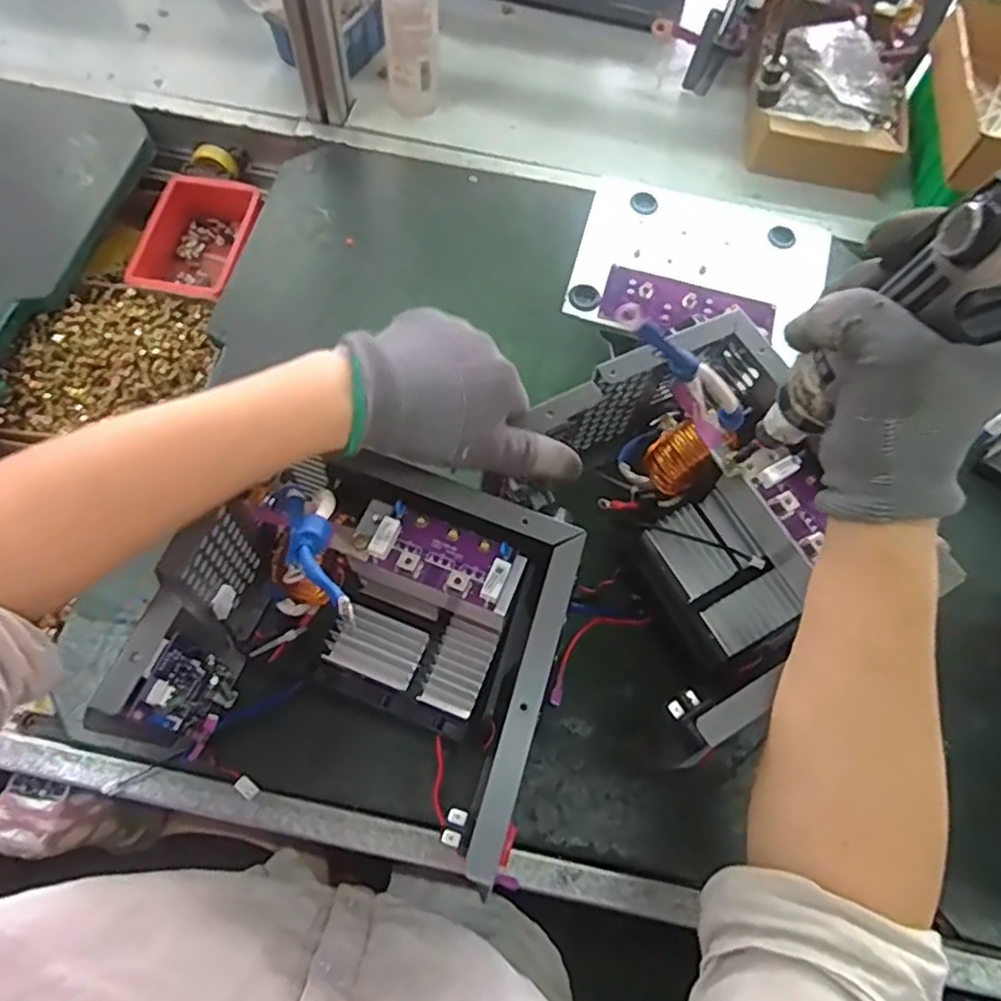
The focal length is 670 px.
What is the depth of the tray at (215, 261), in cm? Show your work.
Endpoints: (221, 178), (169, 294)
Real size ~ 13.3 cm
Size in pixels = sqrt((221 - 169)**2 + (294 - 178)**2) = 127 px
Distance = focal length * real size / size in pixels = 670 * 13.3 / 127 = 70.2 cm
